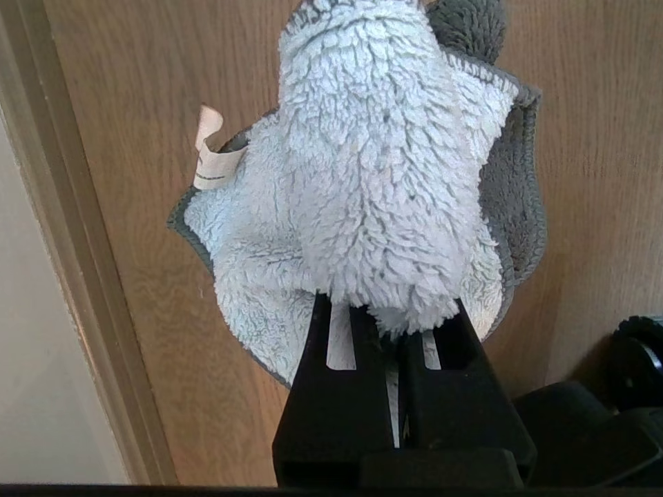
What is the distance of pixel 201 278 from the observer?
0.503 metres

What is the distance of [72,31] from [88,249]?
198 mm

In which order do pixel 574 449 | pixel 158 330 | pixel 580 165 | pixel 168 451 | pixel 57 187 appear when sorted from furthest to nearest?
pixel 168 451 > pixel 158 330 > pixel 580 165 > pixel 57 187 > pixel 574 449

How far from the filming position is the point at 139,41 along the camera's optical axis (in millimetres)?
407

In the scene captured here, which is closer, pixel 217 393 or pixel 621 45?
pixel 621 45

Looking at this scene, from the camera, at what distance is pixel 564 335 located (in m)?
0.534

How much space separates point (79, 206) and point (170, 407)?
0.936ft

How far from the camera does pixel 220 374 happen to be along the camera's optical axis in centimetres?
55.6

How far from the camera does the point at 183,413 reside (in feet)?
1.908

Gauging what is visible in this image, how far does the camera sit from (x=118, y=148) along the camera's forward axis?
0.444 meters

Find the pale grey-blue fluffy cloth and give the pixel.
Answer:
[374, 172]

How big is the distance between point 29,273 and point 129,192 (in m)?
0.120

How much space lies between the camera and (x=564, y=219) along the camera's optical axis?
475 millimetres

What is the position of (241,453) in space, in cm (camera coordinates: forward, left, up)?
(61.1, 12.4, -27.9)

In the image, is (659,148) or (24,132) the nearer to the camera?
(24,132)

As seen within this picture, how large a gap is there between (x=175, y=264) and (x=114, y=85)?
18.6cm

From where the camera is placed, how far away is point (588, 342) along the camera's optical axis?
0.538 metres

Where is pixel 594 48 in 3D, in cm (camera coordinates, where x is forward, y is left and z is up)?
(40.8, -24.0, 18.2)
